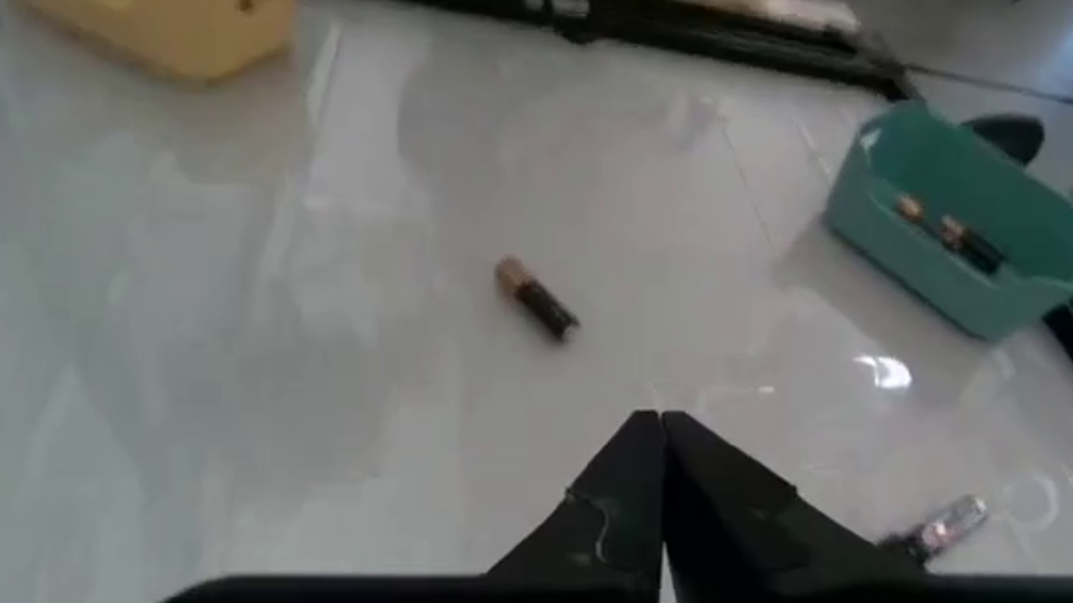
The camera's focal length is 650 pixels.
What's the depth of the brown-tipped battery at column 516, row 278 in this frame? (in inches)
Looks like 12.2 in.
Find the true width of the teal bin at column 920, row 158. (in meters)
About 0.143 m.
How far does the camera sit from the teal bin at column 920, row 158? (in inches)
Depth: 17.4 in.
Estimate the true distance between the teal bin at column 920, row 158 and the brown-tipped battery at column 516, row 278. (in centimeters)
I get 30.7 cm.
